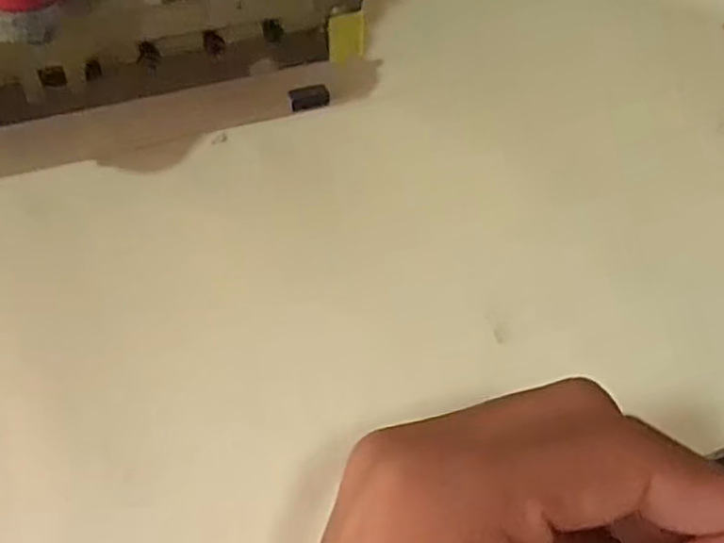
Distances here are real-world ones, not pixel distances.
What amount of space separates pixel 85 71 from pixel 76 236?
8.2 centimetres

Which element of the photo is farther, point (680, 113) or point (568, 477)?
point (680, 113)

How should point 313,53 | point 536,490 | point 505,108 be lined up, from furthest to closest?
point 505,108
point 313,53
point 536,490

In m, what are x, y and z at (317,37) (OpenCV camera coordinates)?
(-0.024, -0.124, 0.374)

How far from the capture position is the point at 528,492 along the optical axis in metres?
0.120

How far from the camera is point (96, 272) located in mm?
331

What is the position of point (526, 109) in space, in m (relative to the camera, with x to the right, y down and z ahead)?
(0.099, -0.097, 0.425)

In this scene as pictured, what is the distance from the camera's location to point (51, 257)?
0.337 meters

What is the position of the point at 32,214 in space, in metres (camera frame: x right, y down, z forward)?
(-0.165, -0.029, 0.353)

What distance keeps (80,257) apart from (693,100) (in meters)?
0.365

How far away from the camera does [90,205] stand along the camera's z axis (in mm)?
355

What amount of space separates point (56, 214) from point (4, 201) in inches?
1.18

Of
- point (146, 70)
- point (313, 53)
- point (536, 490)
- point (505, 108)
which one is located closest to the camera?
point (536, 490)

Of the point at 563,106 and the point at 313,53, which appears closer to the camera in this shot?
the point at 313,53

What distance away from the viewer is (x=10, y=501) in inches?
10.06

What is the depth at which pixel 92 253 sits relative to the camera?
1.109 ft

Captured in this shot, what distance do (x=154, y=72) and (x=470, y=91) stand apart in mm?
190

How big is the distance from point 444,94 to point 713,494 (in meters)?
0.332

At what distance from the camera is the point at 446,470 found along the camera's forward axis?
121 millimetres

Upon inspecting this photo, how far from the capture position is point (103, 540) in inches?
9.68

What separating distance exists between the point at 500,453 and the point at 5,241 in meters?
0.302

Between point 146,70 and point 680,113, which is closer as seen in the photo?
point 146,70

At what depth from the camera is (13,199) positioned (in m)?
0.358
